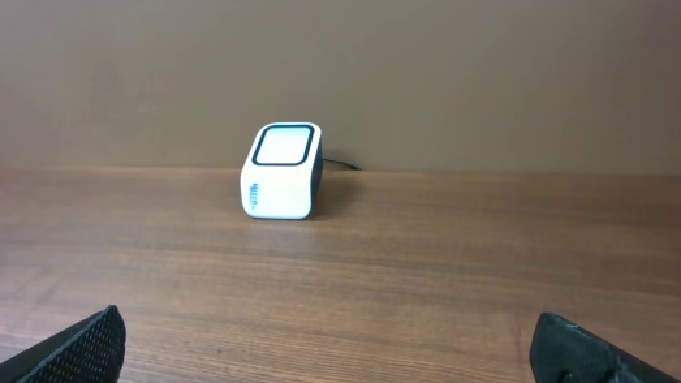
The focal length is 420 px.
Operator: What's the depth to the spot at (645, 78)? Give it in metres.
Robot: That's 0.529 metres.
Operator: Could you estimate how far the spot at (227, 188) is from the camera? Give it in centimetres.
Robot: The camera is 61.9 centimetres from the spot at (227, 188).
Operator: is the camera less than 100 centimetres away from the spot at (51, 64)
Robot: Yes
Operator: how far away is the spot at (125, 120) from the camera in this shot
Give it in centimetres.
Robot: Close to 68.9 centimetres.
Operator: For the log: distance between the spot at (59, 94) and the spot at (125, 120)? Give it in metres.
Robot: Looks like 0.124 metres.
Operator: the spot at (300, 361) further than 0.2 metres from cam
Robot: Yes
